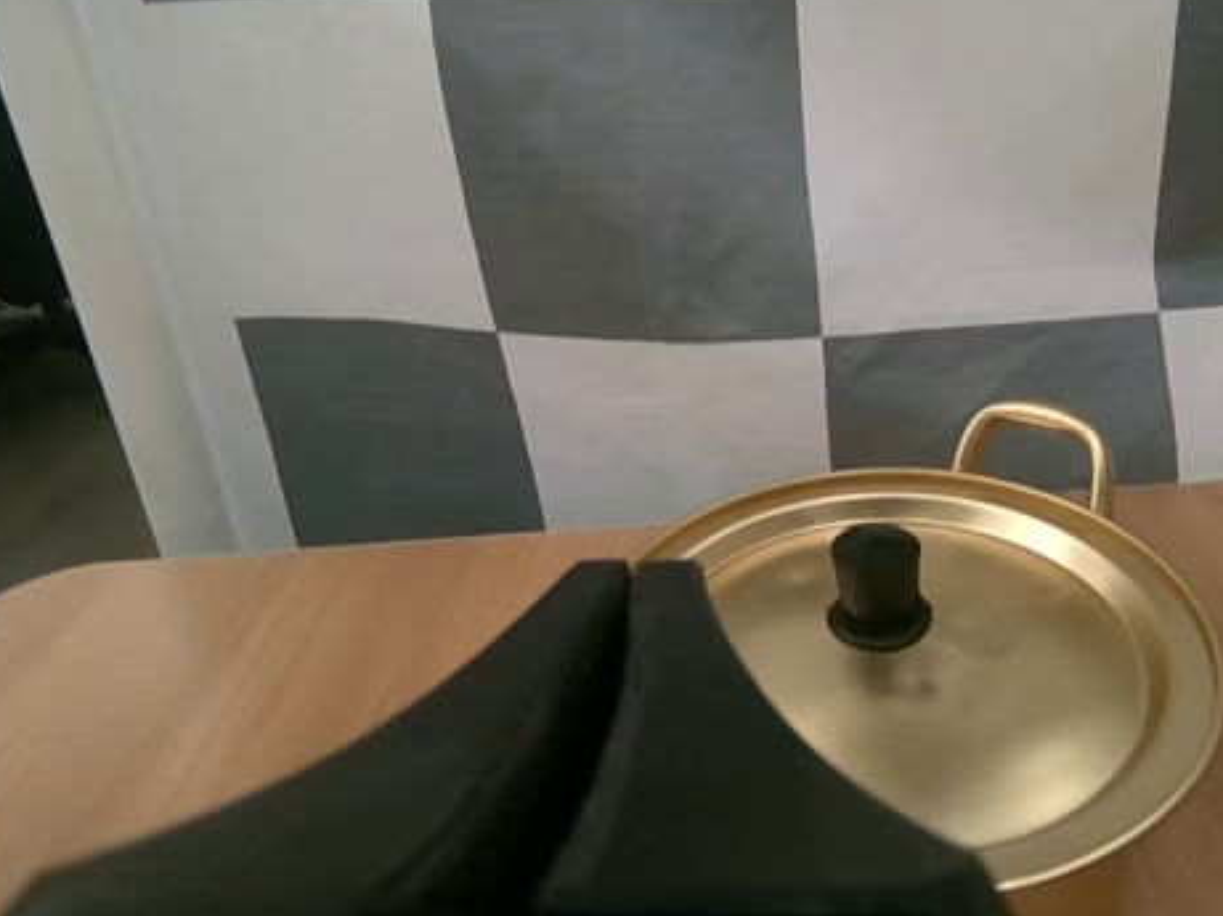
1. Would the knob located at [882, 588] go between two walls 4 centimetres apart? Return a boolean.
True
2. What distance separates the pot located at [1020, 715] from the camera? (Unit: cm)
About 24.7 centimetres.
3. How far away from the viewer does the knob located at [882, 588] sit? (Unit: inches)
About 10.4 inches.
